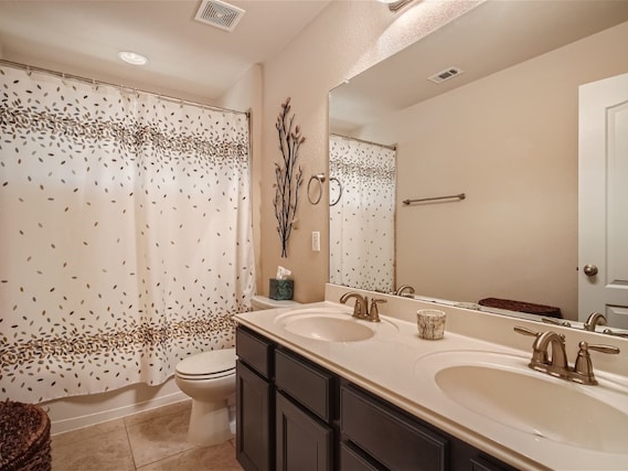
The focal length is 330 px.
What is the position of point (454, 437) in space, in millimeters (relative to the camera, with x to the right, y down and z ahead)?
(292, 420, 673)

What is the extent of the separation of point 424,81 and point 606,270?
1.00 m

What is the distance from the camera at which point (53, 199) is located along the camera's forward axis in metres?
2.05

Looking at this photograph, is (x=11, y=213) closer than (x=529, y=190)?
No

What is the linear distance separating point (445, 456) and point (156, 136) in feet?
8.12

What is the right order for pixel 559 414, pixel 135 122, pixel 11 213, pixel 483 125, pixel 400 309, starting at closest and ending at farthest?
pixel 559 414
pixel 483 125
pixel 400 309
pixel 11 213
pixel 135 122

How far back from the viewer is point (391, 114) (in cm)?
157

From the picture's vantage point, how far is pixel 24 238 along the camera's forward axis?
1.98m

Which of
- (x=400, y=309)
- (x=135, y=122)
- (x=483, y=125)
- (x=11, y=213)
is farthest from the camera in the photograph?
(x=135, y=122)

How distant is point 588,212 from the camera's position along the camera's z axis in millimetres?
917

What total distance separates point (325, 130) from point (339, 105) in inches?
7.1

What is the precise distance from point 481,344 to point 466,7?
49.6 inches

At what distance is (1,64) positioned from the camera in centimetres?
192

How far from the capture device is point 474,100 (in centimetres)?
122

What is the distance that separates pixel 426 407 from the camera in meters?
0.71

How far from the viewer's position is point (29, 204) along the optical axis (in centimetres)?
199

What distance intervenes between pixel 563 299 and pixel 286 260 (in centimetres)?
170

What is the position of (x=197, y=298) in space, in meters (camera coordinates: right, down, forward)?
(-0.87, 0.47, 2.50)

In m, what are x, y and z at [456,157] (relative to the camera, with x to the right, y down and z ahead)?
(0.57, -0.31, 1.28)

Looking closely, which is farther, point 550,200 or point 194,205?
point 194,205

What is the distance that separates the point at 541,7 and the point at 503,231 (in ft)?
2.41

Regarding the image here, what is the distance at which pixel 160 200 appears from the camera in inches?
93.5

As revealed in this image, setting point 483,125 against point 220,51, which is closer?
point 483,125
